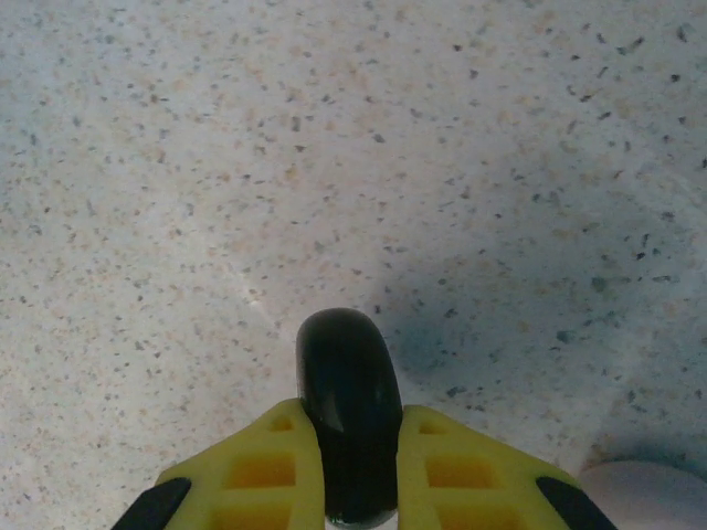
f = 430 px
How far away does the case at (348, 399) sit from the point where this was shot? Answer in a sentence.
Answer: The depth of the case at (348, 399) is 82 mm.
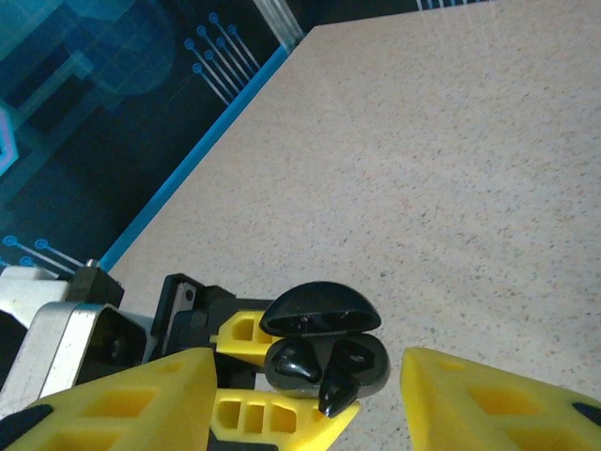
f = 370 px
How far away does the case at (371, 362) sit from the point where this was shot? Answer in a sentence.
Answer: The depth of the case at (371, 362) is 136 mm.
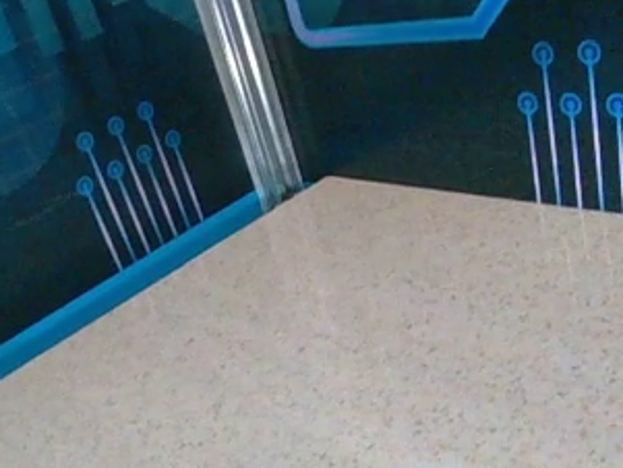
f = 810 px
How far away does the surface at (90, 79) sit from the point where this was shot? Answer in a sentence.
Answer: The depth of the surface at (90, 79) is 778 mm.
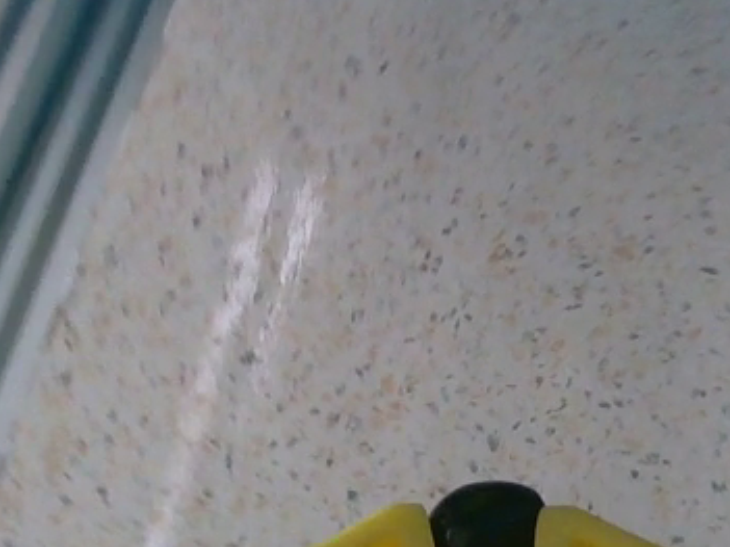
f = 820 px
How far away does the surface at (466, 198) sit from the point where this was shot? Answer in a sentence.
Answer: The depth of the surface at (466, 198) is 241 mm.
